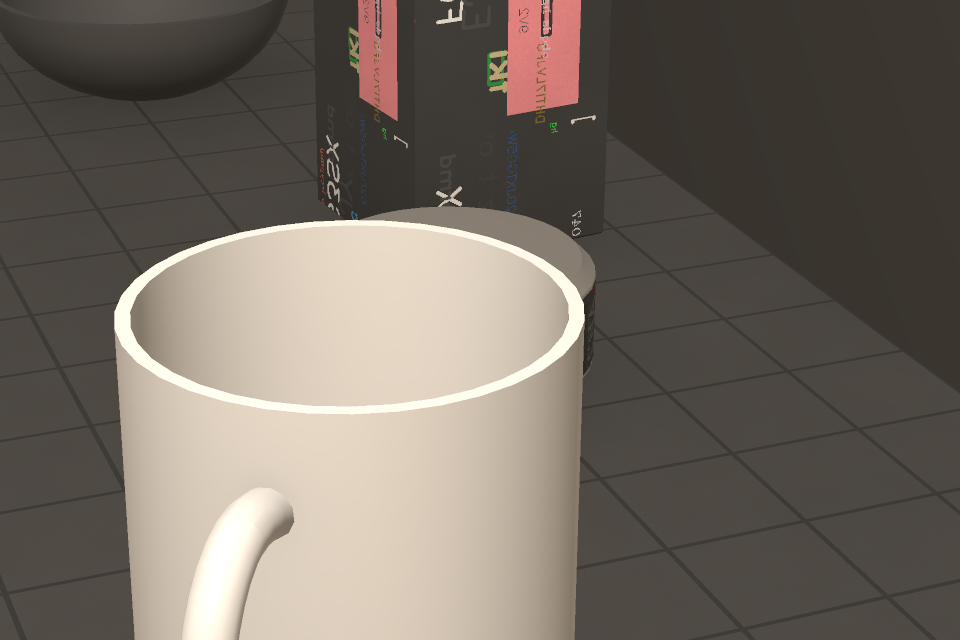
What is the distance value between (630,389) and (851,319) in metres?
0.09

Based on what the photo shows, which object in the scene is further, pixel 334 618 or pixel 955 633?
pixel 955 633

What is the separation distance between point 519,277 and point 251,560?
10.2 cm

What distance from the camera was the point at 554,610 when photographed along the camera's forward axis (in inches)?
17.08

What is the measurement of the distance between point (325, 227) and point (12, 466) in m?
0.17

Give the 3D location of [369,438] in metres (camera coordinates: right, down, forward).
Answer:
(-0.019, 0.021, 0.391)

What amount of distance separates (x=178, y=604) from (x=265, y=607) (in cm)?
2.1

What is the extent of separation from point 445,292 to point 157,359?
63mm

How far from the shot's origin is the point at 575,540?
442mm

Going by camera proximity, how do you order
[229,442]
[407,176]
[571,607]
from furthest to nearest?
[407,176]
[571,607]
[229,442]

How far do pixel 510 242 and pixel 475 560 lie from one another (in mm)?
253

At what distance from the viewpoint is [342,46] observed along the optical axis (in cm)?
73.4

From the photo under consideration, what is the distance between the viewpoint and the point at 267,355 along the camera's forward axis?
18.71 inches

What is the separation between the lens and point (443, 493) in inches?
15.75

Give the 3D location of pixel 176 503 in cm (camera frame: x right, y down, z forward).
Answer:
(-5.6, 3.4, 41.0)

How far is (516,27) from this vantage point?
70.4 centimetres

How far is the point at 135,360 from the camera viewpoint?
0.41 metres

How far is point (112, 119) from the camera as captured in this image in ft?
2.80

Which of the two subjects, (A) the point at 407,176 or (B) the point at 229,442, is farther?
(A) the point at 407,176

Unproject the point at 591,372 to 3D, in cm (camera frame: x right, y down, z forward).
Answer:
(3.3, 1.5, 65.5)

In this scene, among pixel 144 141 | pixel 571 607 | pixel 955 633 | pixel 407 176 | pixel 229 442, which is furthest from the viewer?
pixel 144 141

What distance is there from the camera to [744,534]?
56.9cm
